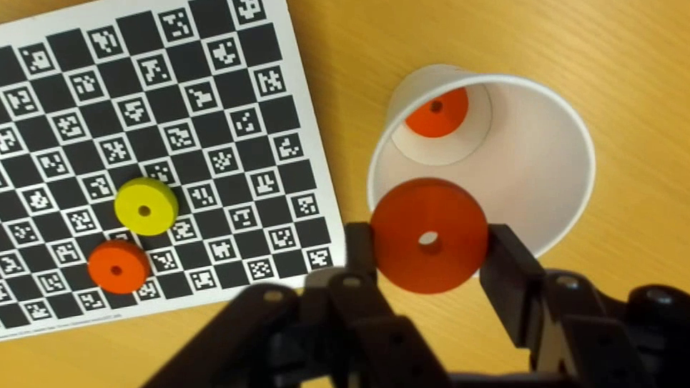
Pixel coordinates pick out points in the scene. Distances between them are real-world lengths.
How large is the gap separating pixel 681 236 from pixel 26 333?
44.7 centimetres

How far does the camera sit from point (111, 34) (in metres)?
0.27

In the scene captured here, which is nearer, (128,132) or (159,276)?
(128,132)

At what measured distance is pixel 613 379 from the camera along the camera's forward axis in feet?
0.29

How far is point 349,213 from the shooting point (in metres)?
0.34

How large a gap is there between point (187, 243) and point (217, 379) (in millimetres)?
254

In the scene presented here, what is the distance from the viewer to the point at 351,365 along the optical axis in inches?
4.14

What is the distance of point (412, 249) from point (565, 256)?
0.23 meters

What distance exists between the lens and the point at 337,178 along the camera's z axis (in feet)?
1.07

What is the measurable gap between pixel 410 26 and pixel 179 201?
17.2 centimetres

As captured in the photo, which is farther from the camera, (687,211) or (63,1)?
(687,211)

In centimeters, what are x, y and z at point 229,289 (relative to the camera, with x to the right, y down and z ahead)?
(-7.8, 6.4, 35.1)

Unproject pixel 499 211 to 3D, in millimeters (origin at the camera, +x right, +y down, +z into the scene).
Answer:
(75, 9, 256)

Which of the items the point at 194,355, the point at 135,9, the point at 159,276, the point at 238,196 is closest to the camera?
the point at 194,355

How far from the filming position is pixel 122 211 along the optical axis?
312 mm

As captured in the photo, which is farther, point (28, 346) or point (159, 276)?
point (28, 346)

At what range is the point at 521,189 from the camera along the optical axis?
25.0cm

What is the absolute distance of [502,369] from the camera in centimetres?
38.7

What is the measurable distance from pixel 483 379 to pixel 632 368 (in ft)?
0.08

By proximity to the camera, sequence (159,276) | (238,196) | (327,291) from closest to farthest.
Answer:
(327,291)
(238,196)
(159,276)

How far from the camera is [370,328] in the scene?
0.10m

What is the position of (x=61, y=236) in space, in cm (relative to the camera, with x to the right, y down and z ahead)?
(-18.1, 2.7, 33.1)

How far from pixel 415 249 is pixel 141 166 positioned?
211 mm
